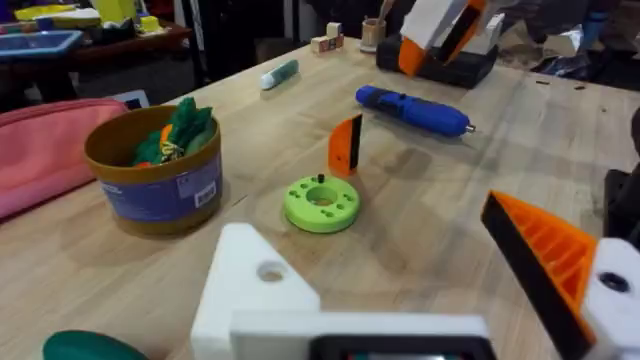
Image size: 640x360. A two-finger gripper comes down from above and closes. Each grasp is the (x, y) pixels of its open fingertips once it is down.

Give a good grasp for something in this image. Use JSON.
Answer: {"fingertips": [[321, 132], [369, 142]]}

